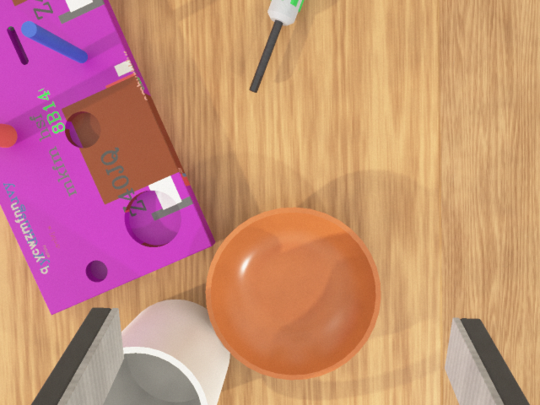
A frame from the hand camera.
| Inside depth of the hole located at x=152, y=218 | 9mm |
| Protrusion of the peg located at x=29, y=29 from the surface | 63mm |
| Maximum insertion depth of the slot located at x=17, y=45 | 8mm |
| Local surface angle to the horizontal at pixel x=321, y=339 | 40° |
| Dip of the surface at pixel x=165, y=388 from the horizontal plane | 0° |
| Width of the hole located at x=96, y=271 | 14mm |
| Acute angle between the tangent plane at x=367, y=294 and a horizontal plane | 56° |
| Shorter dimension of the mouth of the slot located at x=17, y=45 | 5mm |
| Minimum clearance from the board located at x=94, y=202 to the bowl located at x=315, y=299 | 8mm |
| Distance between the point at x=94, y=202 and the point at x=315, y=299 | 147mm |
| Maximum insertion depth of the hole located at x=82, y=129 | 7mm |
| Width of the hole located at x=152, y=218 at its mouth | 35mm |
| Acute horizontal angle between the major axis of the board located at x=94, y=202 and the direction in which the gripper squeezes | 65° |
